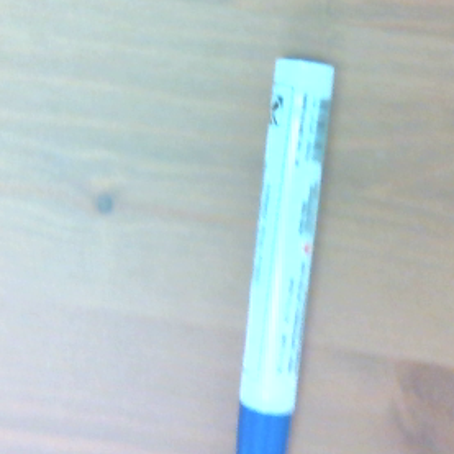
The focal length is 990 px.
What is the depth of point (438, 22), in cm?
28.4
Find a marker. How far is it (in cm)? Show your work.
Position in the image: (284, 277)
Opposite edges: (252, 276), (309, 282)
Apparent span = √((309 - 252)² + (282 - 276)²) = 57 px
Physical span ≈ 1.6 cm
Depth = focal length · physical span / apparent span = 990 · 1.6 / 57 = 27.8 cm
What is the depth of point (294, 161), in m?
0.268
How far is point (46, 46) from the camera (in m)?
0.289
